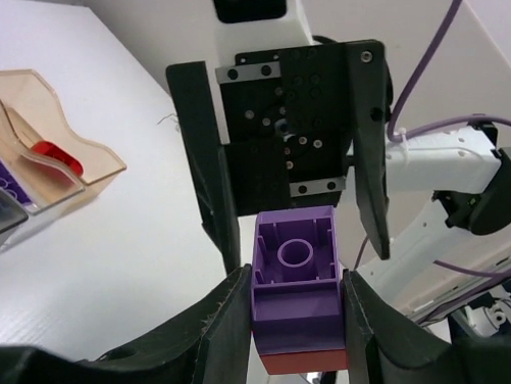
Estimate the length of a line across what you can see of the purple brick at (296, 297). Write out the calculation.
Actual size ≈ 5.6 cm
Opposite edges: (290, 210), (300, 351)
Size in pixels = √((300 − 290)² + (351 − 210)²) = 141 px
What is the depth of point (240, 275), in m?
0.14
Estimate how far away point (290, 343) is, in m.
0.14
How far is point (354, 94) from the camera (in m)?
0.23
